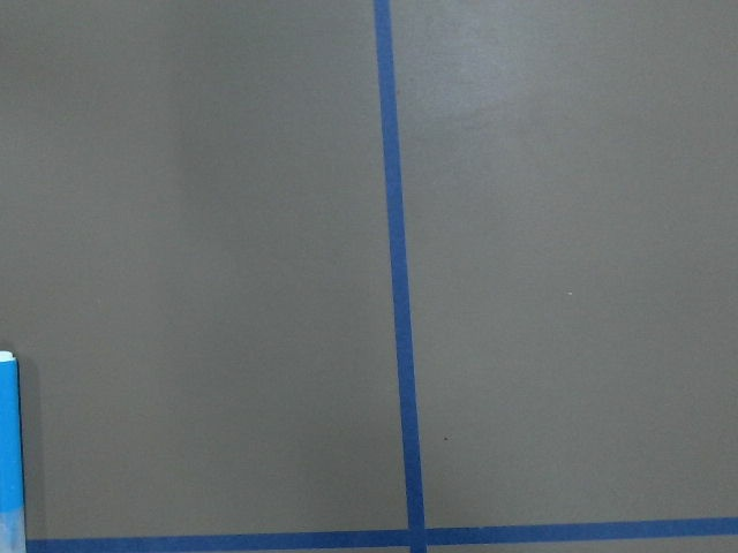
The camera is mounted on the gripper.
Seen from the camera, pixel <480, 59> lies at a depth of 32.1 cm.
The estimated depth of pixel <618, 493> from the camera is 30.1 cm.
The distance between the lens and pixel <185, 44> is 33.5 cm.
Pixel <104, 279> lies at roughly 33.0 cm from the camera.
